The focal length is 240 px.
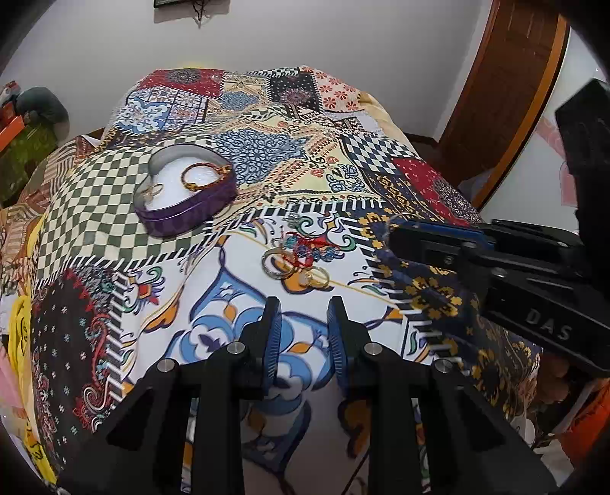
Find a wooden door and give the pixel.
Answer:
(507,96)

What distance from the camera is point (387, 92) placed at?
140.4cm

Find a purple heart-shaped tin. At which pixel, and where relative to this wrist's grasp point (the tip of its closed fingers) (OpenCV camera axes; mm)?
(182, 216), offset (-104, -59, 49)

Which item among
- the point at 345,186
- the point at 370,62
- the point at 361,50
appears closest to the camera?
the point at 345,186

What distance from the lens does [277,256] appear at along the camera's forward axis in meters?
0.154

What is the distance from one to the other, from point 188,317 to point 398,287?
133mm

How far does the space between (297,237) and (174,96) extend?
527 mm

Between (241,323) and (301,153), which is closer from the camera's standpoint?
(241,323)

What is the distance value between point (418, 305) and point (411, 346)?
1.25 inches

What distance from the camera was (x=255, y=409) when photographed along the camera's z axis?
83mm

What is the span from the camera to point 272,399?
3.45 inches

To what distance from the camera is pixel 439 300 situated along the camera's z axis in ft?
0.441

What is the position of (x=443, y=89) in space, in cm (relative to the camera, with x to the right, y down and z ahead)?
(117.7, -133.6, 141.0)

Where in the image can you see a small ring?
[152,190]

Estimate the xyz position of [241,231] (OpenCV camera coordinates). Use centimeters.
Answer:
(-4.5, -1.0, 16.3)

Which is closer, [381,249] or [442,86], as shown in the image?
[381,249]

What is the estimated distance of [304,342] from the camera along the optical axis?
0.114m

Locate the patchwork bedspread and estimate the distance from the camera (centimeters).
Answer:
(381, 152), 33.1 centimeters

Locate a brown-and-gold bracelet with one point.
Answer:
(205,174)

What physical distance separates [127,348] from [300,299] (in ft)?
0.408

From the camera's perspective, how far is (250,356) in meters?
0.075

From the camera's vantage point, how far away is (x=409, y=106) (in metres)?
1.542
